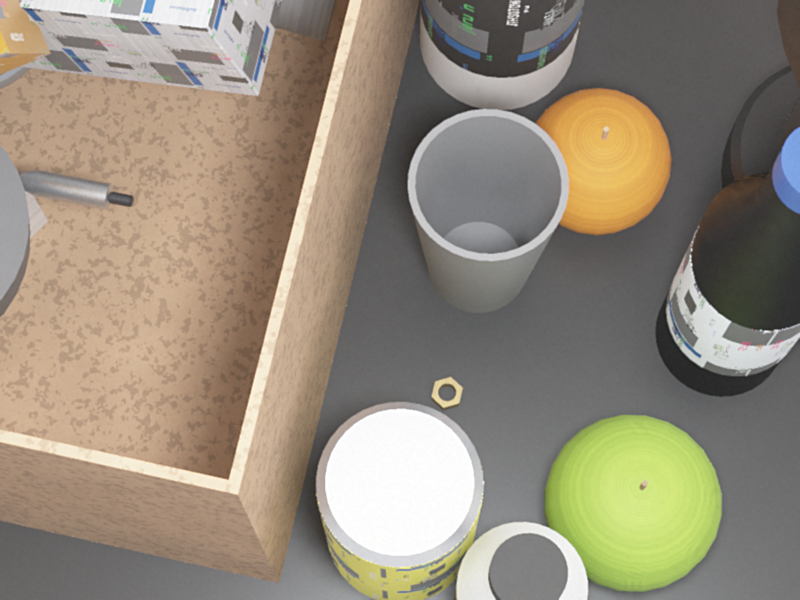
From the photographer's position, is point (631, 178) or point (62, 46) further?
point (631, 178)

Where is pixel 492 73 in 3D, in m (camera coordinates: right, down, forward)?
(0.043, -0.105, 0.876)

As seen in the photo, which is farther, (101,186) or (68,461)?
(101,186)

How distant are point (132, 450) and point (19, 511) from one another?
0.070m

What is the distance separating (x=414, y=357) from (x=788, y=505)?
0.603ft

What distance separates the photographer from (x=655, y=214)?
903 mm

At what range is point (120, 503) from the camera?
0.726 m

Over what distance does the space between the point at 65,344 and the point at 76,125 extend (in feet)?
0.358

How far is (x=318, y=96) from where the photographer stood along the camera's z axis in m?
0.917

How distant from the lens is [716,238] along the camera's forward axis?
2.432 ft

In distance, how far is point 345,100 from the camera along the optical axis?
2.335ft

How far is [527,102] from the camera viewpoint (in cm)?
91.6

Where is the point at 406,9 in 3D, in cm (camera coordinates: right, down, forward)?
(0.3, -13.4, 87.6)

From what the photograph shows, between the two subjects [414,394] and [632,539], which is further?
[414,394]

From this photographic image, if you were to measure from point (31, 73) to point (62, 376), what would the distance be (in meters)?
0.153

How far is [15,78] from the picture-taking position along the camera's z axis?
2.909 ft

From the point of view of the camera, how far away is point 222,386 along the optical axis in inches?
34.53
